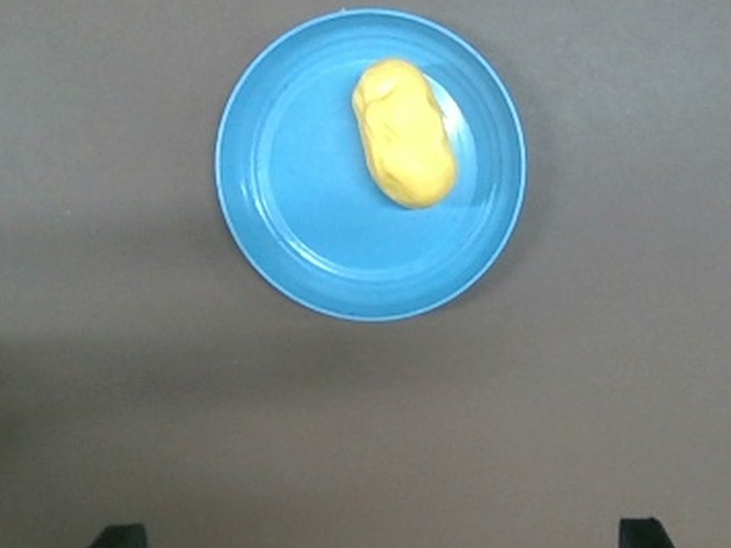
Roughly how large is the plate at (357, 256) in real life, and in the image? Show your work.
Real size ~ 19.8 cm
Edge pixels: (260, 54), (481, 276)
Size in pixels = sqrt((481 - 260)**2 + (276 - 54)**2) = 313 px
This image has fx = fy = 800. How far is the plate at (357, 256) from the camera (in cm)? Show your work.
Depth = focal length * real size / size in pixels = 800 * 19.8 / 313 = 50.6 cm
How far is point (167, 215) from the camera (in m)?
0.535
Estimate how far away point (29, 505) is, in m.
0.567
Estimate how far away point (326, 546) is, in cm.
56.6
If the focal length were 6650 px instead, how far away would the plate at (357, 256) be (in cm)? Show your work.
Depth = focal length * real size / size in pixels = 6650 * 19.8 / 313 = 420.7 cm
